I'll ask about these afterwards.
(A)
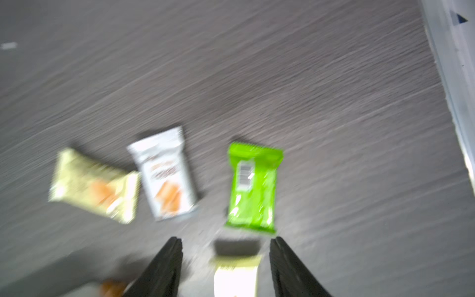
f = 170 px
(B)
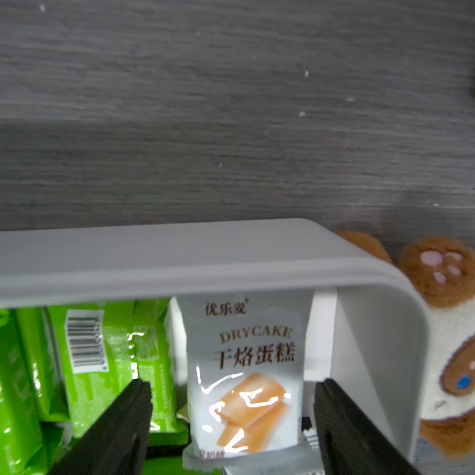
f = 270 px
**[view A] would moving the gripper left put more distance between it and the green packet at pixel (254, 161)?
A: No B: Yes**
B

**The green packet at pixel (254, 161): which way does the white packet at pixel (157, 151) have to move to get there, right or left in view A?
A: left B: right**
B

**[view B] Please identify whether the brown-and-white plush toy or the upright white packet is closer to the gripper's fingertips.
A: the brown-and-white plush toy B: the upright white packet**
B

